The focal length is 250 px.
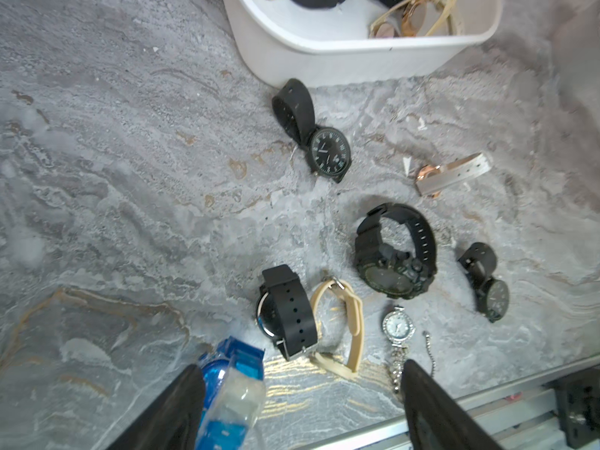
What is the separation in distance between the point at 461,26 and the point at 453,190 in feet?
0.46

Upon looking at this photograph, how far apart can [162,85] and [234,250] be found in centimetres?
12.7

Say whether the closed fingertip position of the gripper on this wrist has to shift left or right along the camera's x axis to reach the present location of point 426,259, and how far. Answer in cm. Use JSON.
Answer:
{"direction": "right", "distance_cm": 11.5}

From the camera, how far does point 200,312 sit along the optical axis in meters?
0.18

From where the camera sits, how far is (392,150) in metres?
0.25

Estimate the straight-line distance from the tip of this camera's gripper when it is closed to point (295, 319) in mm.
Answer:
57

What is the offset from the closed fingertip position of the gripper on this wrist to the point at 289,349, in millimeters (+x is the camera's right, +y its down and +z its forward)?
(-7, 18, 56)

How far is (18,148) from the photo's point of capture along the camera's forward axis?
160 mm

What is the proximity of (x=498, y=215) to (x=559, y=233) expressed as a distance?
0.11m

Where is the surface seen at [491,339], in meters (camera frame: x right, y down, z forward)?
(0.204, 0.114, 0.264)

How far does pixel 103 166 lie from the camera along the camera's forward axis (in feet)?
0.57

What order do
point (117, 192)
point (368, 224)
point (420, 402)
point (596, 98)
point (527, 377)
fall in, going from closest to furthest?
1. point (420, 402)
2. point (117, 192)
3. point (368, 224)
4. point (527, 377)
5. point (596, 98)

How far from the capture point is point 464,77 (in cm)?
29.5

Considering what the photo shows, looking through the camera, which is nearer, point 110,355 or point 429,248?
point 110,355

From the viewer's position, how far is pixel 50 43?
0.564ft

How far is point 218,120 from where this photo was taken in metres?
0.20

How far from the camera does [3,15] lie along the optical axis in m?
0.17

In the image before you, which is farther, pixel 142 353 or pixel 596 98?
pixel 596 98

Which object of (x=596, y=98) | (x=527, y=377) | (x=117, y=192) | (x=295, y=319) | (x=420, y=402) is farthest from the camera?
(x=596, y=98)

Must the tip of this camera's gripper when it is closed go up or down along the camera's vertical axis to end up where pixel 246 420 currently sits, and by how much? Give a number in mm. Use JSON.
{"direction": "down", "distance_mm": 38}

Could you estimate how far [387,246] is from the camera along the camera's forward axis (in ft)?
0.62

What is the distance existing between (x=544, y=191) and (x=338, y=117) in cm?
29.4

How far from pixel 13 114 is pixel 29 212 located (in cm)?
5.9

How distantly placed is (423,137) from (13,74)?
0.33 metres

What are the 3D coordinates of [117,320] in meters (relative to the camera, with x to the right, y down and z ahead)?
(-0.120, 0.059, 0.166)

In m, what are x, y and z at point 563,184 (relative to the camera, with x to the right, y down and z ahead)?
(0.351, -0.051, 0.334)

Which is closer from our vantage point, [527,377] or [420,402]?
[420,402]
